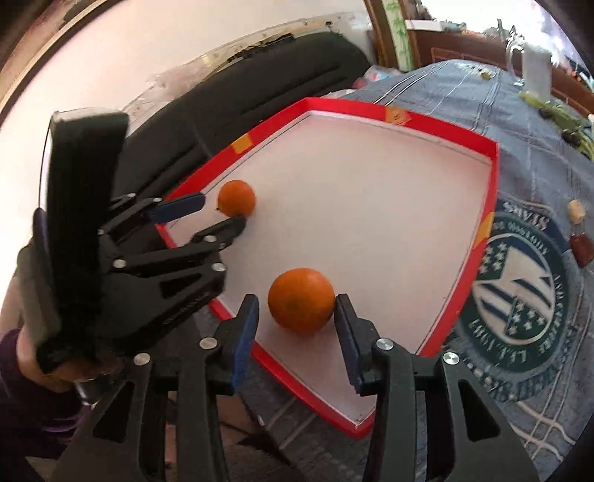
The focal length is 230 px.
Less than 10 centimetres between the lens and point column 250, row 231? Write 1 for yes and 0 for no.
0
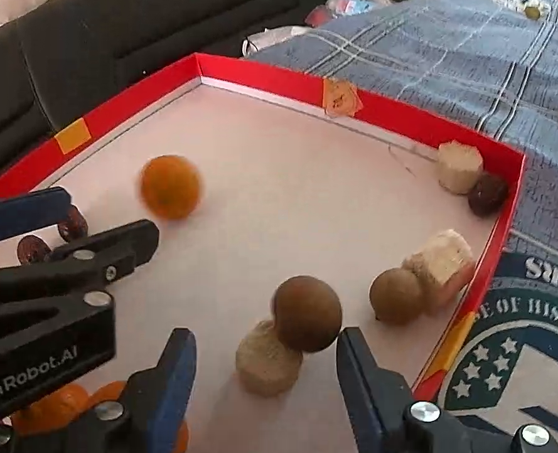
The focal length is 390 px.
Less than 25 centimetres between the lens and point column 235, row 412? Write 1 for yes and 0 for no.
1
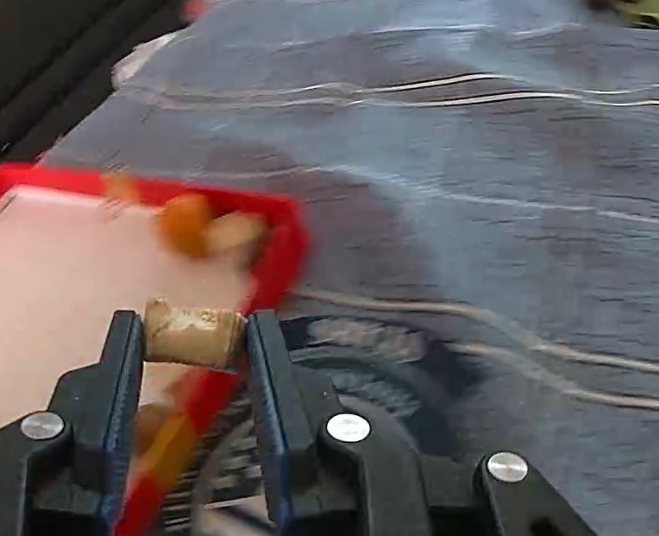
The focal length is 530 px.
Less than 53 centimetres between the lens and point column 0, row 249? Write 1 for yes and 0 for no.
1
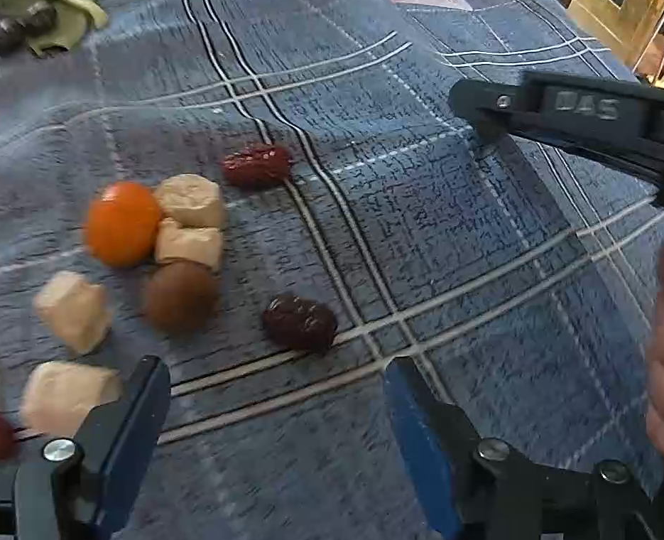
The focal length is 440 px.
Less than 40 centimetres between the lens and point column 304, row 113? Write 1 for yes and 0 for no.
1
